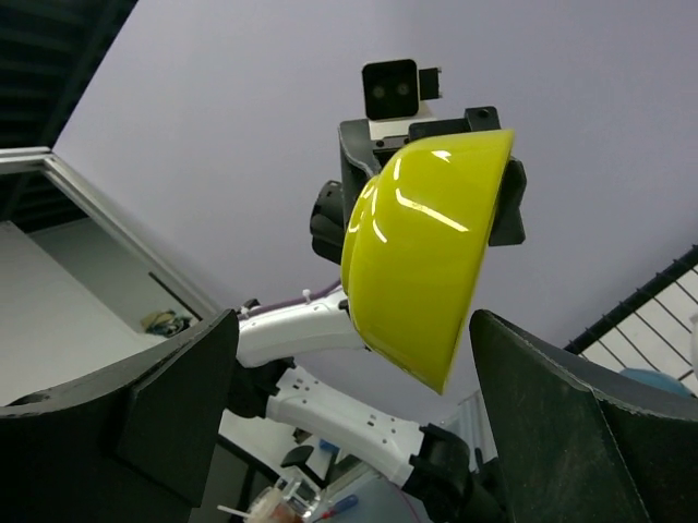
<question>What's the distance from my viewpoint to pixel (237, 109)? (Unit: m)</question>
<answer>0.729 meters.</answer>
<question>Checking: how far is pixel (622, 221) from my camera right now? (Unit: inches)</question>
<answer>26.5 inches.</answer>
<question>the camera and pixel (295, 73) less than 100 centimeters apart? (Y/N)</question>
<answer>Y.</answer>
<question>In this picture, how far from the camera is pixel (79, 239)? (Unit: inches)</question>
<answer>121.6 inches.</answer>
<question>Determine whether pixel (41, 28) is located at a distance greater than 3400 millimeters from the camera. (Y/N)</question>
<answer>N.</answer>
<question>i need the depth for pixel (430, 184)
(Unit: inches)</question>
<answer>5.5 inches.</answer>
